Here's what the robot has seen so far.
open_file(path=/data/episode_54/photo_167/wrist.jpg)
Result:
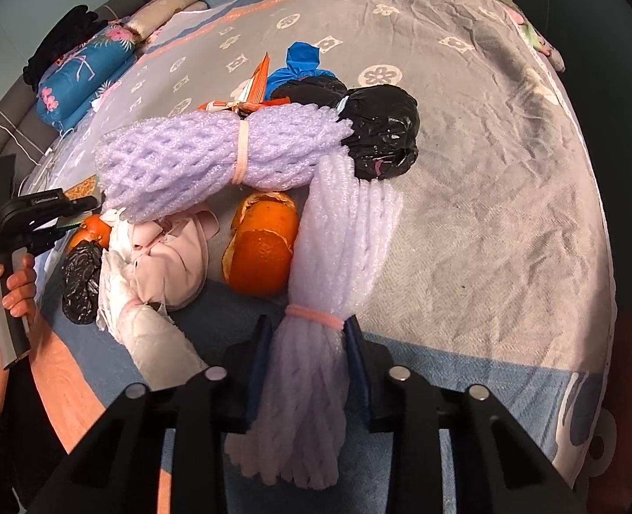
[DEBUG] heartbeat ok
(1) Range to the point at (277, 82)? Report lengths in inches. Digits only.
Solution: 7.8
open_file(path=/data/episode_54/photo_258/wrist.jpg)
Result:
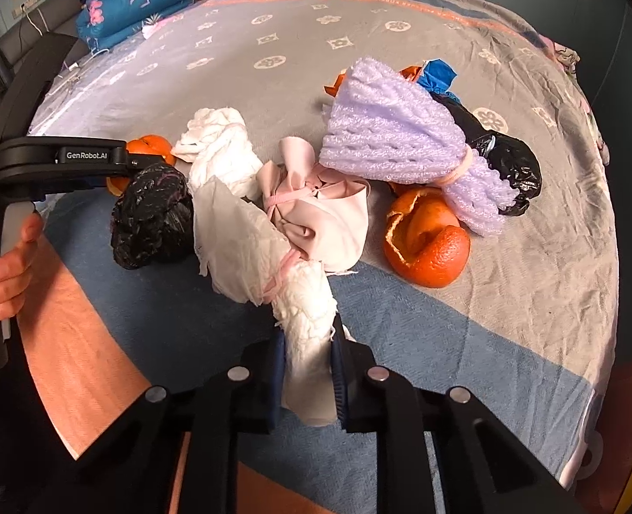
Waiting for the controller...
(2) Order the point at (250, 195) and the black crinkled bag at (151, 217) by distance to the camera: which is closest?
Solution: black crinkled bag at (151, 217)
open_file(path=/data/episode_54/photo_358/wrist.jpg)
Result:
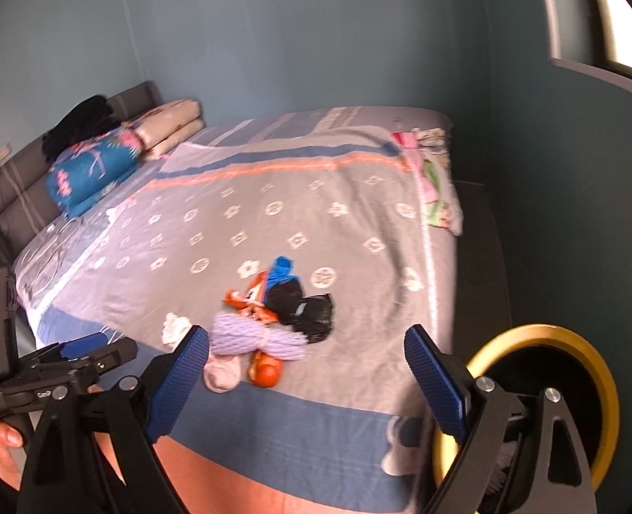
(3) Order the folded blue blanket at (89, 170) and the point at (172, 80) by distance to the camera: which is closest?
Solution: folded blue blanket at (89, 170)
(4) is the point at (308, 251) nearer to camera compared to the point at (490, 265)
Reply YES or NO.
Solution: YES
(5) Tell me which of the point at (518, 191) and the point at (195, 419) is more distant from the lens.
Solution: point at (518, 191)
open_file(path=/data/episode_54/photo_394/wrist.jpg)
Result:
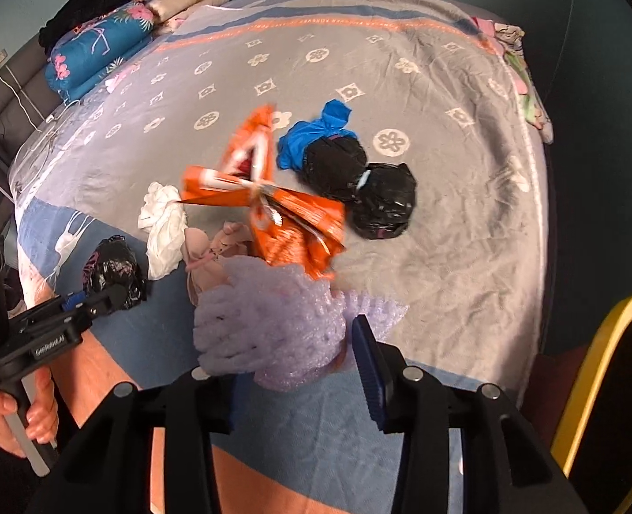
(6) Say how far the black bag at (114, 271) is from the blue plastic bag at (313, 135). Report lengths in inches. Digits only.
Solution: 9.4
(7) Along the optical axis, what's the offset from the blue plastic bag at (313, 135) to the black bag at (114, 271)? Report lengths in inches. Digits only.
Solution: -3.3
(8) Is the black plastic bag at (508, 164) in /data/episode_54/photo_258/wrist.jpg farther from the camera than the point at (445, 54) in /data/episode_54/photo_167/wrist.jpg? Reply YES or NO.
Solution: NO
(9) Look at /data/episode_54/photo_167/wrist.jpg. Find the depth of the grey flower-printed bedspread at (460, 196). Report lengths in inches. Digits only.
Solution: 5.4
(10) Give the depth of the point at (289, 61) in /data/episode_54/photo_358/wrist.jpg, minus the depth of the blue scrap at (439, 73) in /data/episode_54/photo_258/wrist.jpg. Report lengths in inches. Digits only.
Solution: 47.4
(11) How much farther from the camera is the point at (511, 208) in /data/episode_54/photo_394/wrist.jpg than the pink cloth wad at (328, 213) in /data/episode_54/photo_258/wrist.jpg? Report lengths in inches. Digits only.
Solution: 3.6
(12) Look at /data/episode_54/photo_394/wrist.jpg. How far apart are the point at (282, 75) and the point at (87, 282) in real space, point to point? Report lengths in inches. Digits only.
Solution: 16.6
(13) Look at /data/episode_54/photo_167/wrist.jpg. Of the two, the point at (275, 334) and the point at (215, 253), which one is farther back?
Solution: point at (215, 253)
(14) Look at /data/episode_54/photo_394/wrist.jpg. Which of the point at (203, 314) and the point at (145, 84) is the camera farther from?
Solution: point at (145, 84)
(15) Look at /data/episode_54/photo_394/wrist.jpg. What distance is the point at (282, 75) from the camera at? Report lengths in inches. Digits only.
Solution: 15.2
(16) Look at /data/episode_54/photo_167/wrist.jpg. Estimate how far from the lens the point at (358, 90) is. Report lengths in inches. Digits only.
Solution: 6.1
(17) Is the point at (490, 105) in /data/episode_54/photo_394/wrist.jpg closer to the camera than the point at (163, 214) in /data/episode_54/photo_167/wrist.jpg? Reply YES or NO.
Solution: NO
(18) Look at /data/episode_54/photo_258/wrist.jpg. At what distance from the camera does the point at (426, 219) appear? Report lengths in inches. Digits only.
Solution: 5.3
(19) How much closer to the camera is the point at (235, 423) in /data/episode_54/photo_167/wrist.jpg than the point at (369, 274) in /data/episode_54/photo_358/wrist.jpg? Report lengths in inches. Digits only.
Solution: 15.9
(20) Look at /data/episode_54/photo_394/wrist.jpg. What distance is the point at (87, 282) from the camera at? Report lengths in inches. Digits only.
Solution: 7.2
